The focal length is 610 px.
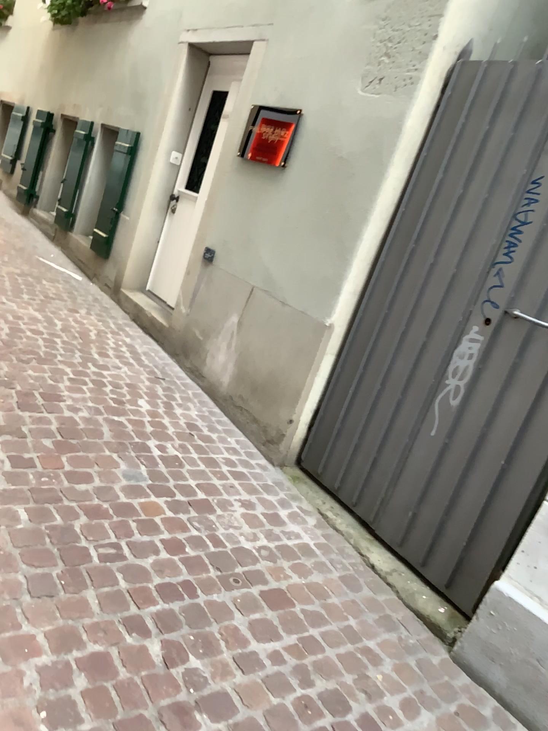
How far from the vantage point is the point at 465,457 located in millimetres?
2350

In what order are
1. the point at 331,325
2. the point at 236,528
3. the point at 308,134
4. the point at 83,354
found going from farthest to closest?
the point at 83,354 → the point at 308,134 → the point at 331,325 → the point at 236,528

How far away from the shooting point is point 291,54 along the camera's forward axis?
11.2 ft

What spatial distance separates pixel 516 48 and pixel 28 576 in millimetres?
3015

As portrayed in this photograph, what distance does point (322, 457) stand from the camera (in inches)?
117

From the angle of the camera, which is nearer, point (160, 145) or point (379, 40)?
point (379, 40)

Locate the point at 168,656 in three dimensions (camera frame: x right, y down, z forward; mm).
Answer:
(-286, 816, 1664)

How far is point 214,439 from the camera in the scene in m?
3.13

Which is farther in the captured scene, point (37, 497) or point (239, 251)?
point (239, 251)

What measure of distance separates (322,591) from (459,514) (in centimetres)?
60

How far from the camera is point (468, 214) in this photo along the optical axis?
2.52m

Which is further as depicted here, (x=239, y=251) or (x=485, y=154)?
(x=239, y=251)

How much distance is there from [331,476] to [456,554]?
759 millimetres

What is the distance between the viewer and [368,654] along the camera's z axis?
1.97 meters

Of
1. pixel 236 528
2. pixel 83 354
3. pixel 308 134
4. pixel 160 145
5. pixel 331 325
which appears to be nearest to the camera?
pixel 236 528

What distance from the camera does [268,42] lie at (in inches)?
143

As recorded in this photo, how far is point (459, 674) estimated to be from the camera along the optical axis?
2.04 m

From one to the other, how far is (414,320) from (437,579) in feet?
3.51

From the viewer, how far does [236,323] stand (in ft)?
11.5

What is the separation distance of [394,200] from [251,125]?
1232mm

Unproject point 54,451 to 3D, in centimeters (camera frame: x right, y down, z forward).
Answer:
(-87, 37, 243)

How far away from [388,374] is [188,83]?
304cm

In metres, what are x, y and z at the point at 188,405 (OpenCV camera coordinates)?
(-0.47, 0.27, 3.41)
